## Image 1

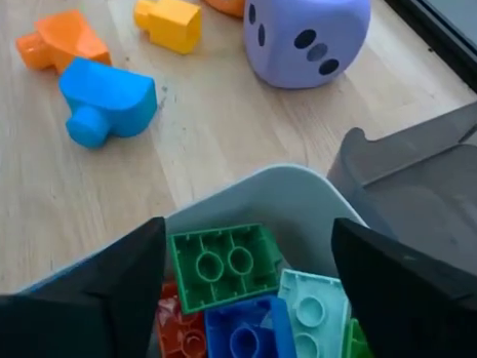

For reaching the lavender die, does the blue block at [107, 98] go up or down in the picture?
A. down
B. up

B

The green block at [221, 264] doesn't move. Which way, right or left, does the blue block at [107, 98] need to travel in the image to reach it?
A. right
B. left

A

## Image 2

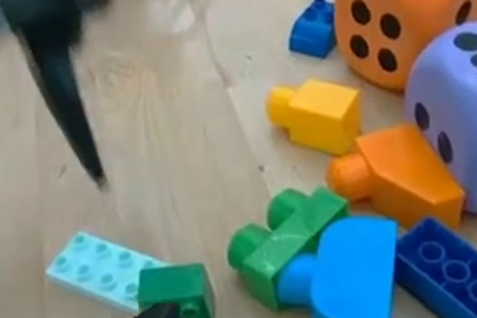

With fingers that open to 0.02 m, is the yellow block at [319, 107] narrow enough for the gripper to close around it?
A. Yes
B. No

B

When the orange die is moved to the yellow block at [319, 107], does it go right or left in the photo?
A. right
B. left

B

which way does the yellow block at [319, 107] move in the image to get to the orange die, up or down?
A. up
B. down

A

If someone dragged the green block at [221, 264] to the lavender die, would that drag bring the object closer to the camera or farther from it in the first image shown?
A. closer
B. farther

B

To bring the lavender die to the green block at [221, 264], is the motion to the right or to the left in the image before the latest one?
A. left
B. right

A

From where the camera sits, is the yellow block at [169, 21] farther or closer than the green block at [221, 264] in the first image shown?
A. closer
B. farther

B

